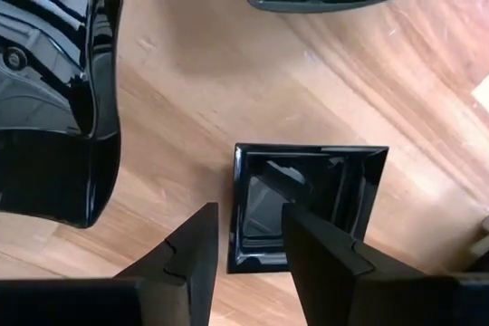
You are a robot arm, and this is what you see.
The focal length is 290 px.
to line up with the gripper, the larger wavy-rimmed plate at (13,108) should go in the frame to the right.
In this photo, the way the small square plate at (321,196) must go, left or right, to reach the larger wavy-rimmed plate at (13,108) is left.
Along the image's vertical axis, the small square plate at (321,196) is displaced from the larger wavy-rimmed plate at (13,108) in this direction: down.
